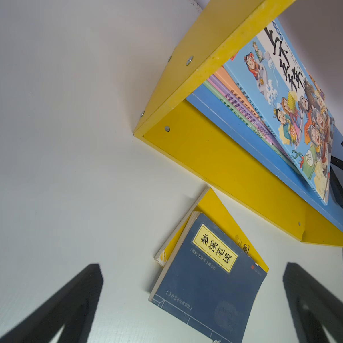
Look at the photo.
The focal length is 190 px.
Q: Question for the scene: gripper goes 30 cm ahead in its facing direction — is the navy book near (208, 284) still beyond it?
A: no
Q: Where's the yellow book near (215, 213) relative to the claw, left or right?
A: right
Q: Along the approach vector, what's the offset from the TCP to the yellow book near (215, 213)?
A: 21.1 cm
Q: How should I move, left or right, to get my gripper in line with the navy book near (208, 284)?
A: right
